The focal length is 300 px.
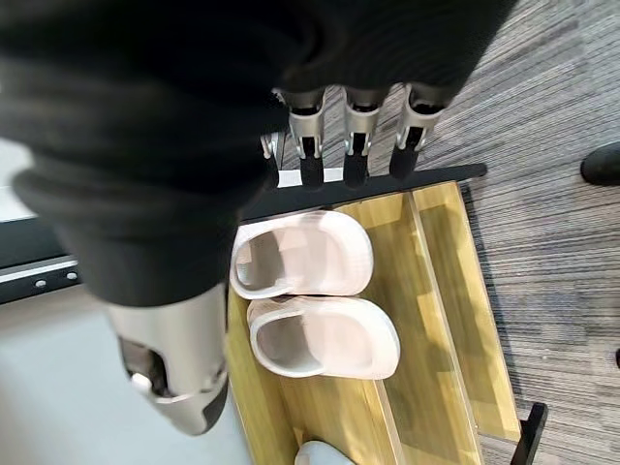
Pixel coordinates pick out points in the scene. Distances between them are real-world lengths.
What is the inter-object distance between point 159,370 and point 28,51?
0.055 meters

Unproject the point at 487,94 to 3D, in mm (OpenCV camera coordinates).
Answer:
(358, -284, 565)

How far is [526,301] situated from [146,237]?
0.736m

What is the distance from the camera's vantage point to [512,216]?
0.582 meters

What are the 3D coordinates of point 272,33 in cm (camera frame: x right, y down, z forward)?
(-0.4, -3.3, 4.7)

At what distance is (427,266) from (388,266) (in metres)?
0.057

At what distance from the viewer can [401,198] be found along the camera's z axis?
0.442 m

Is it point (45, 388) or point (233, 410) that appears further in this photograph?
point (233, 410)

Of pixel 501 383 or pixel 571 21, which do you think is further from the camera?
pixel 501 383

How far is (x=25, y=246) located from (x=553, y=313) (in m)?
0.763

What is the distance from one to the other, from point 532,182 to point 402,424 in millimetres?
492

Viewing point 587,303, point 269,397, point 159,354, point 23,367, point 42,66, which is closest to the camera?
point 42,66

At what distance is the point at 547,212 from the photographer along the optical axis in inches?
21.33

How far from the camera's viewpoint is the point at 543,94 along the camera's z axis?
0.508 metres

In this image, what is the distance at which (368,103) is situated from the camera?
11.4 centimetres

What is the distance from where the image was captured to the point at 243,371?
1.447ft

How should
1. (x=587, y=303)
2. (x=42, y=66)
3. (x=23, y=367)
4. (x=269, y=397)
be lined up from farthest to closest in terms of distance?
(x=587, y=303)
(x=269, y=397)
(x=23, y=367)
(x=42, y=66)

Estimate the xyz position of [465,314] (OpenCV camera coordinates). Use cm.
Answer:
(33.1, 13.2, 59.1)

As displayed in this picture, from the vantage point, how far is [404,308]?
1.564 feet

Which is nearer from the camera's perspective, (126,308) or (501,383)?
(126,308)

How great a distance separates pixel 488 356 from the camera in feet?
1.907

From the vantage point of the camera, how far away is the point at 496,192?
1.944 feet
